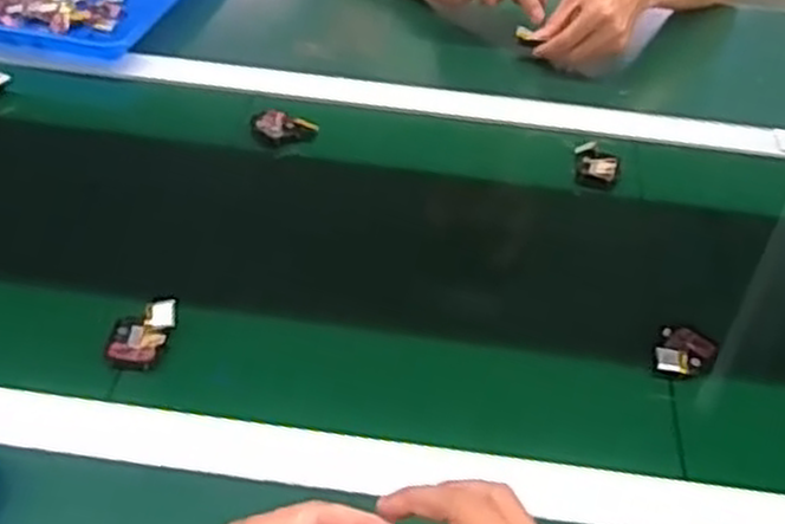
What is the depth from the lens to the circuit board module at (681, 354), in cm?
65.0
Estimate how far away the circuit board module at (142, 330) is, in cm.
62.5
